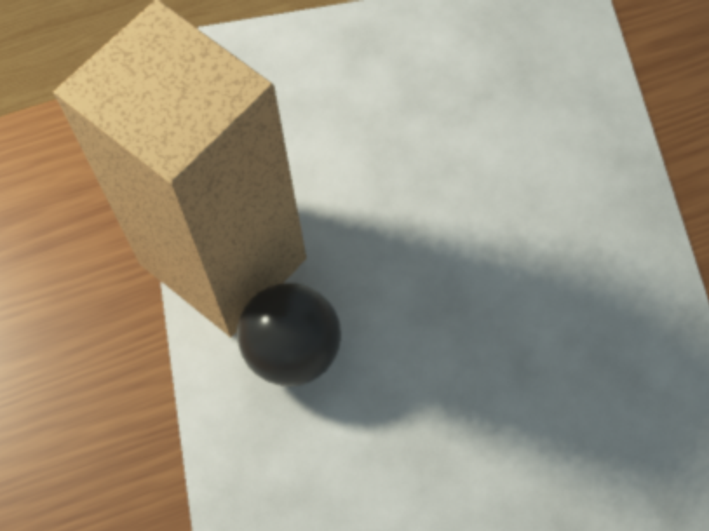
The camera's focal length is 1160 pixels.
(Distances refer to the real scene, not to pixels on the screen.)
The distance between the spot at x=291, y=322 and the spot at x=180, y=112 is 0.142m.
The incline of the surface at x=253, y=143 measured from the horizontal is 90 degrees.
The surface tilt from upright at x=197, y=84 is 90 degrees.
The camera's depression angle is 65 degrees.
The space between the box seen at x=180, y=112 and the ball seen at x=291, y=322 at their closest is 0.005m.
